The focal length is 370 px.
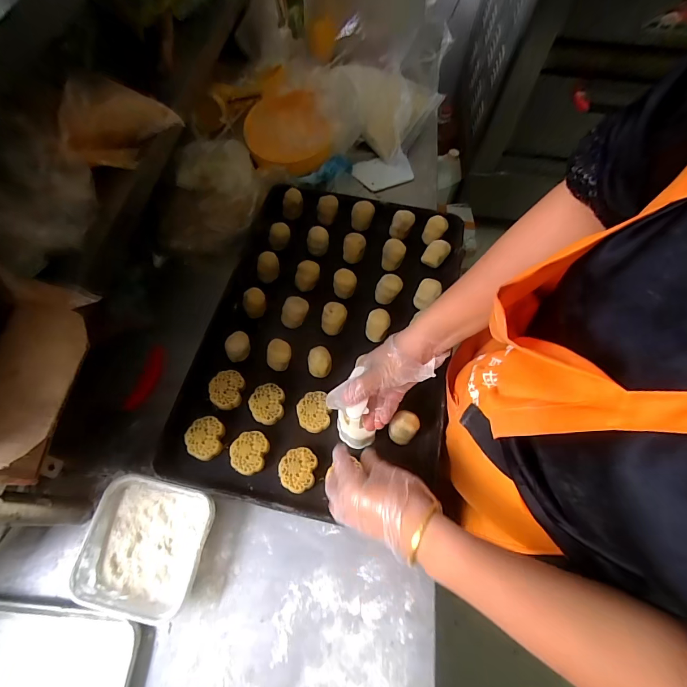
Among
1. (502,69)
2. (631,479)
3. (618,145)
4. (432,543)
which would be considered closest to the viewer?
(631,479)

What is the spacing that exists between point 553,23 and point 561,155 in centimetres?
56.4

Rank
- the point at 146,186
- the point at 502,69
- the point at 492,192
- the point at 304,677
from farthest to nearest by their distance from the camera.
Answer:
1. the point at 492,192
2. the point at 502,69
3. the point at 146,186
4. the point at 304,677

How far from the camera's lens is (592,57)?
1.159 metres

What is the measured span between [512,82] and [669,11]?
16.59 inches

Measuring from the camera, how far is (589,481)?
230mm

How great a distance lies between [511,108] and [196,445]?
1584 millimetres

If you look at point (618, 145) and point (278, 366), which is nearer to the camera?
point (618, 145)

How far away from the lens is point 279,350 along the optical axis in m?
0.590

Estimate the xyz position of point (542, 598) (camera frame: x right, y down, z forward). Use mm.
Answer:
(166, 213, 311)

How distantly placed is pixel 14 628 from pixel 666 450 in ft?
2.529

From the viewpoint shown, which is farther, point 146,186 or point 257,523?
point 146,186

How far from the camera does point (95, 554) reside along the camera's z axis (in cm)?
52.0

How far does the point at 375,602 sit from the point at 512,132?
1634 mm

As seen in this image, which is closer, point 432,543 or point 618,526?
point 618,526

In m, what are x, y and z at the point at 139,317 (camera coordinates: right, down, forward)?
(-0.397, -0.050, 0.725)

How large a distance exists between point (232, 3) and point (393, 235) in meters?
0.734

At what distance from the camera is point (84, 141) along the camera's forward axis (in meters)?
0.516

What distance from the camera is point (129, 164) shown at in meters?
0.590

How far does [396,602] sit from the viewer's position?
52.0cm

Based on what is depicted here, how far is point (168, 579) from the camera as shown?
0.515 meters

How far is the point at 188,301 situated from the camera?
30.29 inches

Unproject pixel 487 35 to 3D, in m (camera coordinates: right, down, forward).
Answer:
(0.584, -1.248, 1.511)
